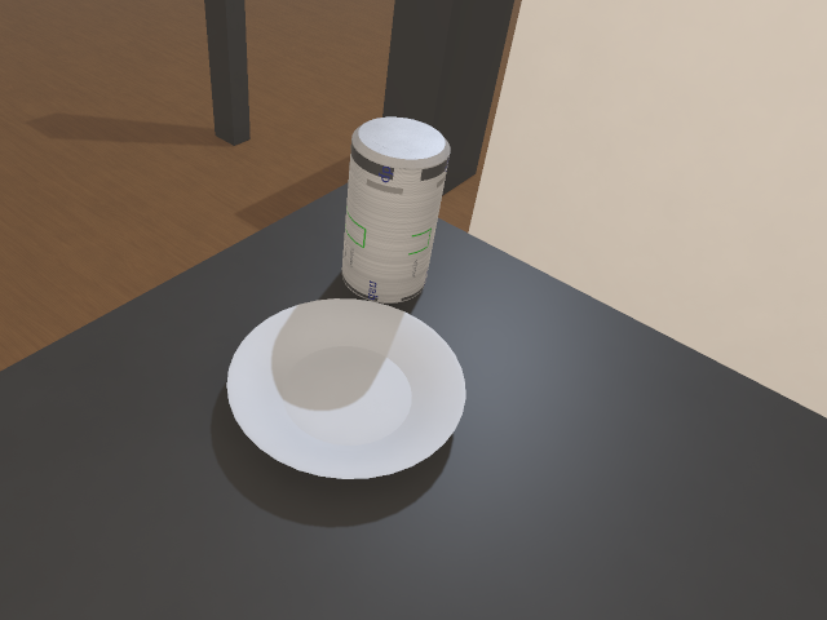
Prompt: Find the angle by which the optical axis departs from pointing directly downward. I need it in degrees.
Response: Approx. 48°.

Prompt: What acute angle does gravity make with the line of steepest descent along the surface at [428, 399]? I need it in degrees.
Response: Approx. 63°.

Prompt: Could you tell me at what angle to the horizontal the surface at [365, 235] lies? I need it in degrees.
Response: Approx. 90°.

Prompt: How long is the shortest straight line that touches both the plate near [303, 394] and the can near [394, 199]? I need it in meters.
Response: Approx. 0.017 m.

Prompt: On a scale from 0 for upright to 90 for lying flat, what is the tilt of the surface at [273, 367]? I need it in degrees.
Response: Approx. 62°.

